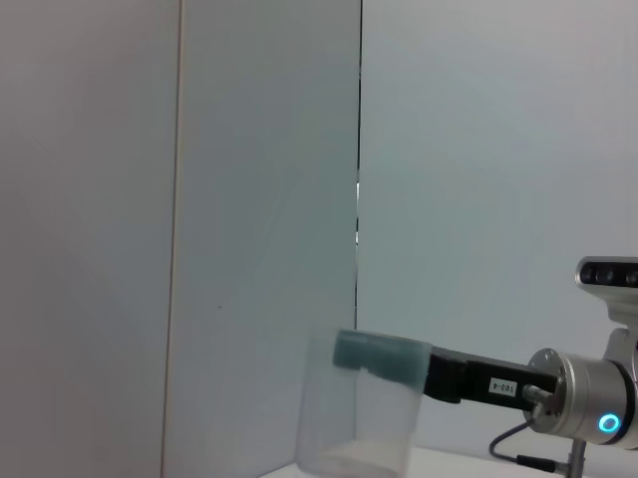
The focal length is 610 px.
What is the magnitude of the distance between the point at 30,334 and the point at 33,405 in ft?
0.191

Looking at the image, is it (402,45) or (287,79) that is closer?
(287,79)

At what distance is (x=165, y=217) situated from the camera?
61.4 centimetres

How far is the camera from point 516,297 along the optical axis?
2.769ft

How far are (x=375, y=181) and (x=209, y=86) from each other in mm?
373

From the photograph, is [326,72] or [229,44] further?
[326,72]

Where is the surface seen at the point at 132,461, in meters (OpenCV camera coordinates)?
(-0.170, 0.208, 0.577)

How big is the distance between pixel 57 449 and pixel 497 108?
0.709 meters

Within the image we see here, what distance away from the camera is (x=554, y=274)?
823 mm

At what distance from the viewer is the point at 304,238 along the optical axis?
0.838m

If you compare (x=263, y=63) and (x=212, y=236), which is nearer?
(x=212, y=236)

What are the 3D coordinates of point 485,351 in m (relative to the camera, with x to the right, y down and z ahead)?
(0.244, 0.155, 0.859)

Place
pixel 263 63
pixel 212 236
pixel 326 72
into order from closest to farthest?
pixel 212 236, pixel 263 63, pixel 326 72

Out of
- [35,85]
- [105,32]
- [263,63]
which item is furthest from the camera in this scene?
[263,63]

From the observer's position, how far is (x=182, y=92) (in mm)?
636

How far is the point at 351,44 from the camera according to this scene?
0.974m

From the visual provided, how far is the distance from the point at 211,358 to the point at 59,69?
0.332 metres

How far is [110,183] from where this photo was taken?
0.557 meters

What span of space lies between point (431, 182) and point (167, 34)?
0.461 metres

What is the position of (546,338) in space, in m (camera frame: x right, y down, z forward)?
(0.314, 0.130, 0.821)

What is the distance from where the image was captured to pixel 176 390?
627mm

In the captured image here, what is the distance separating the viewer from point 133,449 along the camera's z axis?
578mm

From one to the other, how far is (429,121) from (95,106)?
543 millimetres
